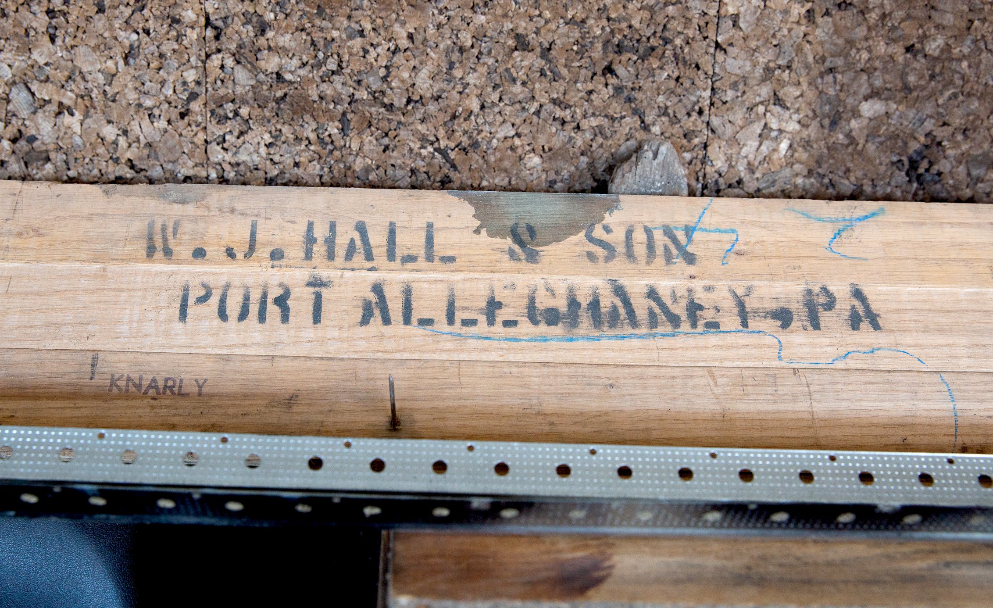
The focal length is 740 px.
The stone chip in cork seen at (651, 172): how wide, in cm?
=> The true width of the stone chip in cork seen at (651, 172) is 4.4 centimetres.
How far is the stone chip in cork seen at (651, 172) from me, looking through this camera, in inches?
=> The z-distance from the camera to the stone chip in cork seen at (651, 172) is 17.7 inches.
